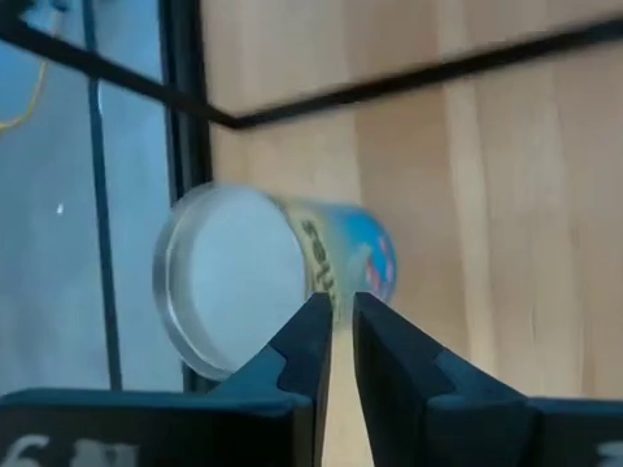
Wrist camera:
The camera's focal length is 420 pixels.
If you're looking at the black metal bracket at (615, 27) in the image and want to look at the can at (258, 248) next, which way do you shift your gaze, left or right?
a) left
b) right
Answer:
a
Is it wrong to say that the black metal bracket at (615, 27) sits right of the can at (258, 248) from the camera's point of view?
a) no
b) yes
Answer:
a
